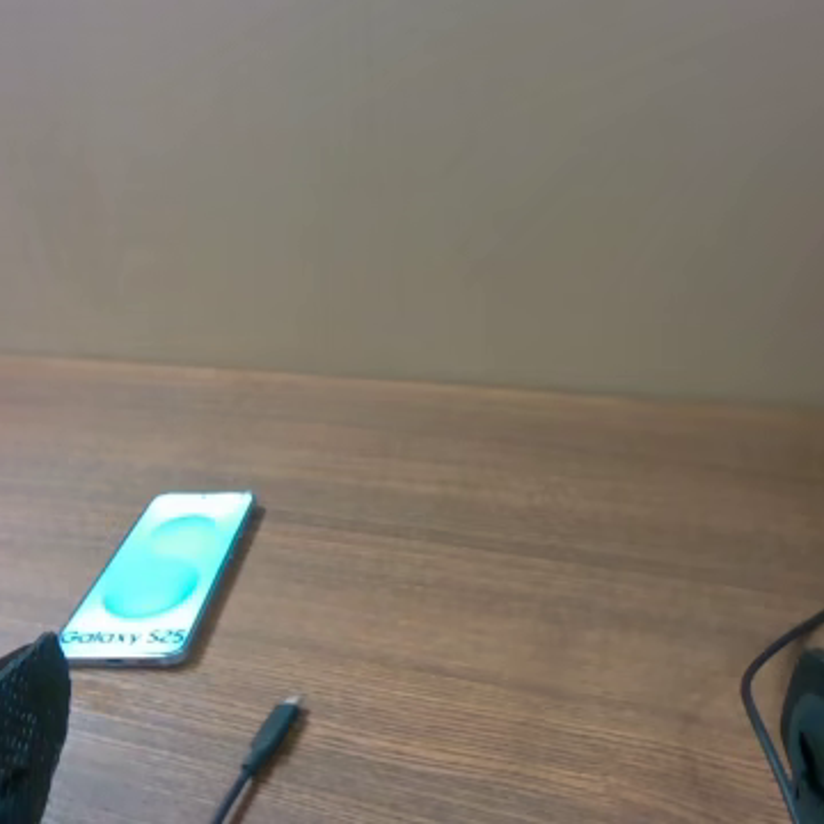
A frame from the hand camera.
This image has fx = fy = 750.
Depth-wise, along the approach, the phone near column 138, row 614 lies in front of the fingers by 8.9 inches.
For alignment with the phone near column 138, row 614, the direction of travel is left.
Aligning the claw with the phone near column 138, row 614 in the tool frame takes 5.8 inches left and 7.1 inches down.
